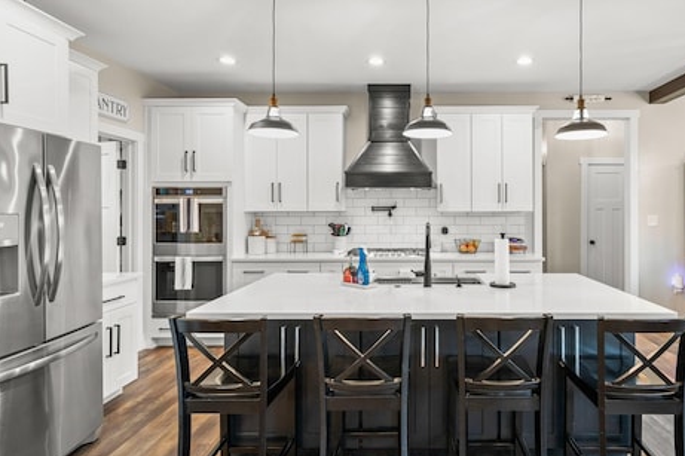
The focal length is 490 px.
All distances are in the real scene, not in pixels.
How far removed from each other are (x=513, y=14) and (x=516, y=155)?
7.10 ft

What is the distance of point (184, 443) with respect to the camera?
2.15 metres

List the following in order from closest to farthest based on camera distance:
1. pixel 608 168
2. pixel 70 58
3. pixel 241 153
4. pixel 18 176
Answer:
1. pixel 18 176
2. pixel 70 58
3. pixel 241 153
4. pixel 608 168

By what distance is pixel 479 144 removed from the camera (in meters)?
5.20

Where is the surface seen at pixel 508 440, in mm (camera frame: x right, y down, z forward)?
(886, 1122, 2582)

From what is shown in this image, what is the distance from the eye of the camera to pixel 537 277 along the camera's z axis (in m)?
3.42

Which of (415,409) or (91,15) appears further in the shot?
(91,15)

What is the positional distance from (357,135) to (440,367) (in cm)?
353

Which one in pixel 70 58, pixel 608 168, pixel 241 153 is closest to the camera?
pixel 70 58

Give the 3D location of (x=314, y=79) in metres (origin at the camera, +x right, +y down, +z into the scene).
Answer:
(-0.28, -1.56, 5.07)

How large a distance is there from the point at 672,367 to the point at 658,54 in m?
2.68

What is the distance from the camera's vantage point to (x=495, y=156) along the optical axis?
17.0 ft

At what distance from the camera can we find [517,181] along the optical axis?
520 centimetres

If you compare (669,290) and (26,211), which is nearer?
(26,211)

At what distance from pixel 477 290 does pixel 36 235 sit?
2.36m

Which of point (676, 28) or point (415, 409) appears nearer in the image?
point (415, 409)

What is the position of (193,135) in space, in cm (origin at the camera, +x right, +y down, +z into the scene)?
(-151, -95, 507)

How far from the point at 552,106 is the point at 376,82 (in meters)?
2.05

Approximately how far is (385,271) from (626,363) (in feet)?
8.41

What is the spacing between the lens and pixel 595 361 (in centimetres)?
250

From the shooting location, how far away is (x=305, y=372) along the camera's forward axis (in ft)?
8.69

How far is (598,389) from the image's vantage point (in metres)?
2.02

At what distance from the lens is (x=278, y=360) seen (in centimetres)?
267
